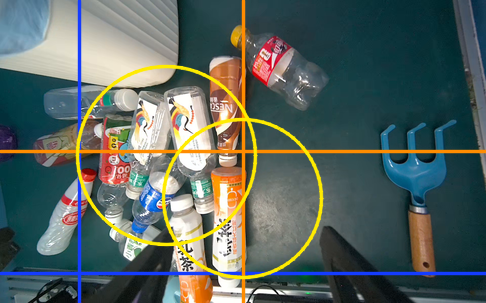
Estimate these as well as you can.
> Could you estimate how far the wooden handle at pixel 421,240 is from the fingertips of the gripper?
11.4 inches
